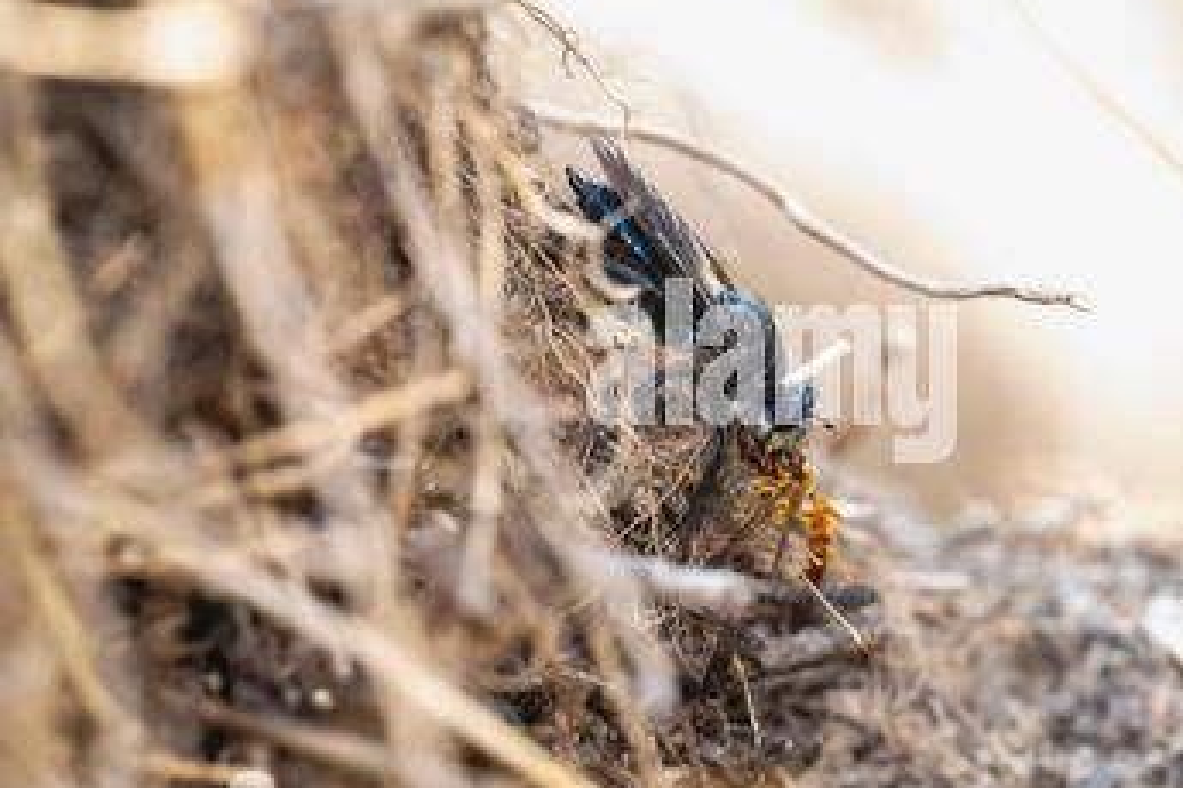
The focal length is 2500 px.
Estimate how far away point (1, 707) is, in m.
0.084
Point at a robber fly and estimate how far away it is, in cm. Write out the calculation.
Position in the image: (690, 258)
Opposite edges: (594, 142), (834, 546)
Size in the image = √((834 − 594)² + (546 − 142)²) = 470 px
True size ≈ 2.1 cm
Distance from the camera = focal length × true size ÷ size in the image = 2500 × 2.1 ÷ 470 = 11.2 cm
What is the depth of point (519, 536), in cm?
9.4
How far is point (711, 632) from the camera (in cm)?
11.1
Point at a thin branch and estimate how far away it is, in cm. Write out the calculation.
Position in the image: (793, 210)
Opposite edges: (526, 101), (1088, 306)
Size in the image = √((1088 − 526)² + (306 − 101)²) = 598 px
True size ≈ 2.5 cm
Distance from the camera = focal length × true size ÷ size in the image = 2500 × 2.5 ÷ 598 = 10.5 cm
